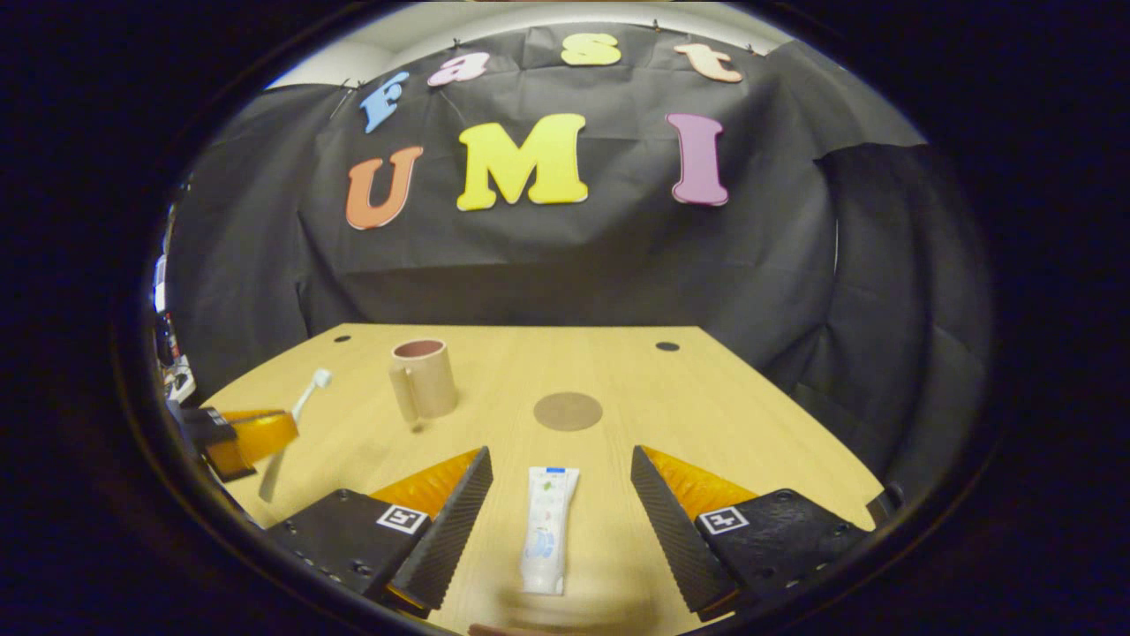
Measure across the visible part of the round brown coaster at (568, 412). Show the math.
True size ≈ 9.2 cm
Edges: (533, 411), (602, 411)
Size in pixels = 602 - 533 = 69 px
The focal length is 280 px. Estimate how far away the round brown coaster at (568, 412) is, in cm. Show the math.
Depth = focal length × true size / size in pixels = 280 × 9.2 / 69 = 37.3 cm
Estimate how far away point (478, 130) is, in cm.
62.5
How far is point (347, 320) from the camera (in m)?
0.767
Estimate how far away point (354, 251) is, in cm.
69.8
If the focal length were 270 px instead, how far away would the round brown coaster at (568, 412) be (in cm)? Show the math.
Depth = focal length × true size / size in pixels = 270 × 9.2 / 69 = 36.0 cm
